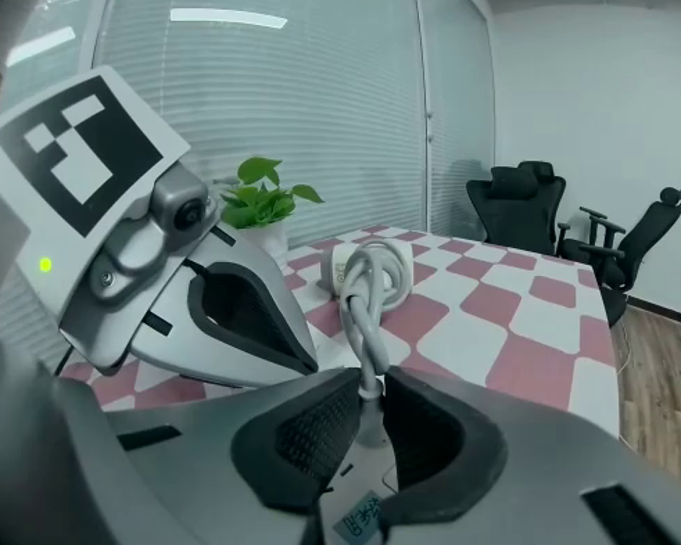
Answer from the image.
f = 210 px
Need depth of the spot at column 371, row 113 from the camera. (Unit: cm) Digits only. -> 61.3
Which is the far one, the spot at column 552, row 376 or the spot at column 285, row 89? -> spot at column 285, row 89
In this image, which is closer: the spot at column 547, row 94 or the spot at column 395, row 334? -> spot at column 395, row 334
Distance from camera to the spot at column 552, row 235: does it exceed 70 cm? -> Yes.
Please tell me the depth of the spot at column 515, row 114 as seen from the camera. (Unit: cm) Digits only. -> 115.8
